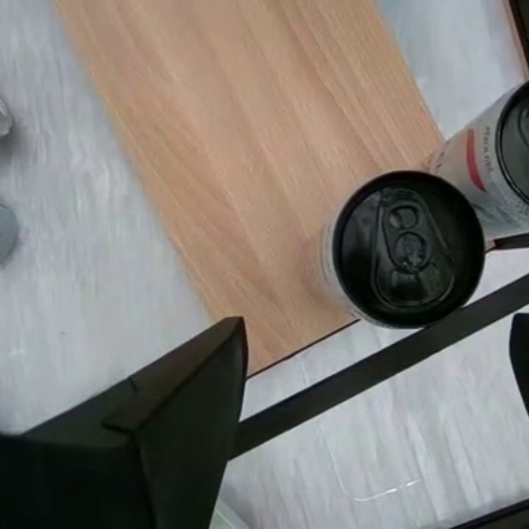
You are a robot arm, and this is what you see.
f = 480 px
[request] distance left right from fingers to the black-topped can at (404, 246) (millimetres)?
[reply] 15 millimetres right
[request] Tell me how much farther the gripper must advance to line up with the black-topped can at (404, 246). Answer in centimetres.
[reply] 6.0 centimetres
